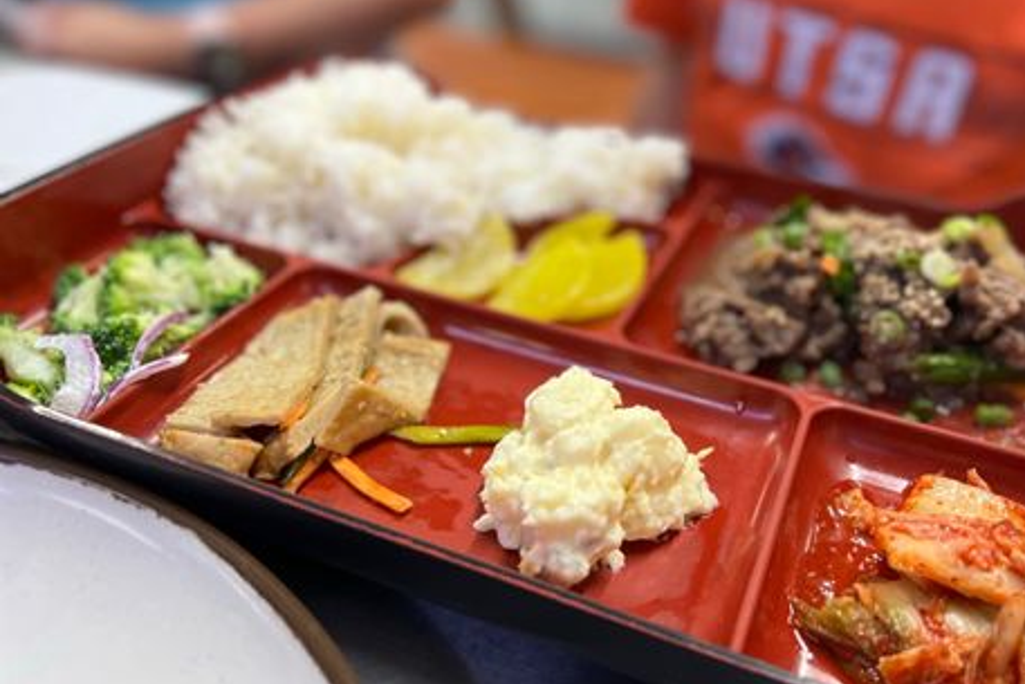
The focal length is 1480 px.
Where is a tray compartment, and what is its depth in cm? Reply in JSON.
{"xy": [494, 395], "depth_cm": 40.5}
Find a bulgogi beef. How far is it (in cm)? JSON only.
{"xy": [882, 301], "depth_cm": 41.6}
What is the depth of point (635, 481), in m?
0.35
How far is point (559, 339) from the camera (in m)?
0.42
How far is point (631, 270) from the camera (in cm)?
45.6
